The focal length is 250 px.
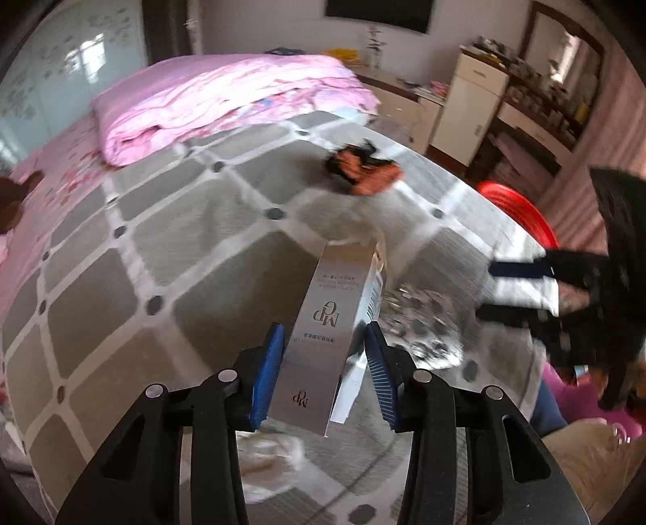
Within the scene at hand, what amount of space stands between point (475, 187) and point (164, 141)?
1.62m

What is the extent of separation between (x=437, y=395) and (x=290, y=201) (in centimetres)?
19.5

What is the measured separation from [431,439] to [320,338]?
7.2cm

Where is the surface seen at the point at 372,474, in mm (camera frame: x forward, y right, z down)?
(109, 29, 122)

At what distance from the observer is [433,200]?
0.25 m

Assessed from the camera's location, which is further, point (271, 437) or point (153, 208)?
point (153, 208)

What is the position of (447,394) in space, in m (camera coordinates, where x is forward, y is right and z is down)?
(0.063, 0.039, 0.039)

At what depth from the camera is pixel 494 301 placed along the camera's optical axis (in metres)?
0.19

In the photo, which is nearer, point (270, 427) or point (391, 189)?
point (270, 427)

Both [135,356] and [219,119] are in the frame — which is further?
[219,119]

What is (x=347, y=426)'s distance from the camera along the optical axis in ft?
0.41

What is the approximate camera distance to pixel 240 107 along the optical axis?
61.9 centimetres

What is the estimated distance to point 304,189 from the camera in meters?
0.23

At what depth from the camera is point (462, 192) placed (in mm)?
269

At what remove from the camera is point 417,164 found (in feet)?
0.94

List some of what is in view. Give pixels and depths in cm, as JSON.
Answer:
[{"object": "patterned crumpled wrapper", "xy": [424, 331], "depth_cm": 16.4}, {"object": "pink quilt", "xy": [226, 101], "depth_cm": 57.8}, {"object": "silver carton", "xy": [329, 323], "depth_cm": 11.7}]

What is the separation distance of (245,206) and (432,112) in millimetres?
1494

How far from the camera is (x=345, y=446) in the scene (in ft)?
0.39
